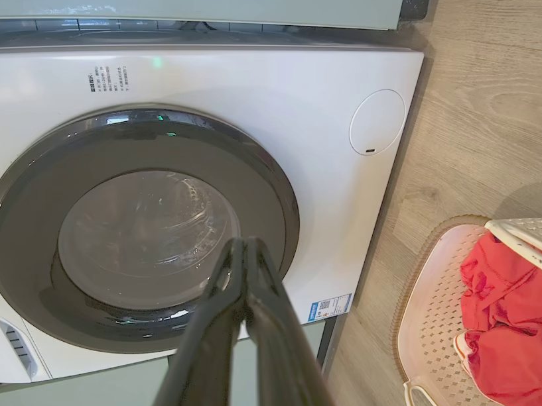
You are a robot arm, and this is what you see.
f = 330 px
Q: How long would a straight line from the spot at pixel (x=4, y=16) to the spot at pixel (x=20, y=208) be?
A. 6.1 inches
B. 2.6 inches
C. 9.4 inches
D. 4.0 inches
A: C
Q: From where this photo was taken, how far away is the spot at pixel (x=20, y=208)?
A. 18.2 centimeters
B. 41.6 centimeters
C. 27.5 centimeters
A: B
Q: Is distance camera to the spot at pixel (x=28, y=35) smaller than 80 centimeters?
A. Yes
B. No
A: A
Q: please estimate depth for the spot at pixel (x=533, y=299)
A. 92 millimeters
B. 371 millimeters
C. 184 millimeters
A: B
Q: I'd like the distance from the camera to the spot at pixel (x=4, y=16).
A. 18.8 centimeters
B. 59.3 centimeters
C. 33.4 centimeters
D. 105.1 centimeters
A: C
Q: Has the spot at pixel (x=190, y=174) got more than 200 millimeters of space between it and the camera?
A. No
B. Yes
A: B
